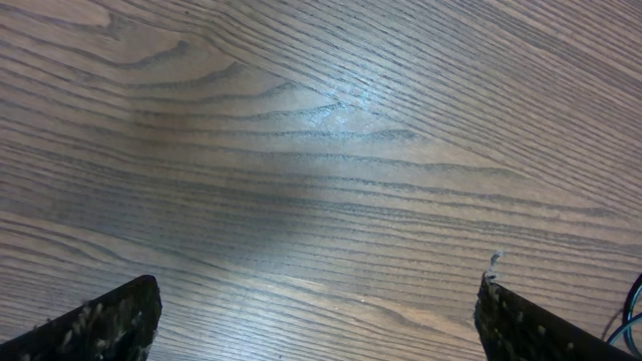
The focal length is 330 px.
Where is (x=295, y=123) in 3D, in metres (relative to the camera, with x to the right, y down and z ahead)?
(-0.016, -0.035, 0.197)

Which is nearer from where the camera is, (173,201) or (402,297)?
(173,201)

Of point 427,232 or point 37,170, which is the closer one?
point 37,170

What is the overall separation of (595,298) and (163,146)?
1.166 ft

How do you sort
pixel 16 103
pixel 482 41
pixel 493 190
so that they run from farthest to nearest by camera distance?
pixel 493 190 > pixel 482 41 > pixel 16 103

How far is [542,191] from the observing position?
0.24 meters

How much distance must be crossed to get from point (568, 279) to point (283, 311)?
232 millimetres

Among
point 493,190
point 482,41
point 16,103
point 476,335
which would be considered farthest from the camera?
point 476,335

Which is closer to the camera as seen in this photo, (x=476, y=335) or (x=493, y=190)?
(x=493, y=190)

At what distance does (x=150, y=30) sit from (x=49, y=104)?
67 mm

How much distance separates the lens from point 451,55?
20.6 cm

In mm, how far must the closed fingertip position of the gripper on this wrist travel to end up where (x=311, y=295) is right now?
137

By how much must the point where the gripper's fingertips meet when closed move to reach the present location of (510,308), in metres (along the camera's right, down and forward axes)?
(0.047, -0.002, -0.016)

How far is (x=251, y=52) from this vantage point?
0.18m

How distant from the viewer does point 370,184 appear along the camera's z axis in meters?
0.21

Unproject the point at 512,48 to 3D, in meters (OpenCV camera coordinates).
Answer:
(0.125, -0.087, 0.212)

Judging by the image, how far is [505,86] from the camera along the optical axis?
21.7 cm

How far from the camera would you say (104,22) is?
0.555ft

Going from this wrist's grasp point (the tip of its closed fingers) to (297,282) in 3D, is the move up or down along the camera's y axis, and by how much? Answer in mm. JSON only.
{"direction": "down", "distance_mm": 35}

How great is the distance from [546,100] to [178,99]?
0.792ft

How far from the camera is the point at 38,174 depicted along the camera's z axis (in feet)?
0.59

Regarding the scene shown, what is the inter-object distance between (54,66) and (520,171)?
29.6 centimetres

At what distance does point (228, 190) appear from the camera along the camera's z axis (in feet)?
0.65

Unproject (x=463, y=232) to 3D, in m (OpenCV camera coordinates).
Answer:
(0.103, 0.037, 0.236)

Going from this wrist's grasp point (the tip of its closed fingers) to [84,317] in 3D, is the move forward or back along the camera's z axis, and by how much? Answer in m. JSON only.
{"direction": "back", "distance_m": 0.028}

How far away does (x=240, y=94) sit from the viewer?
189 mm

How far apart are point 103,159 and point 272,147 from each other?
0.10m
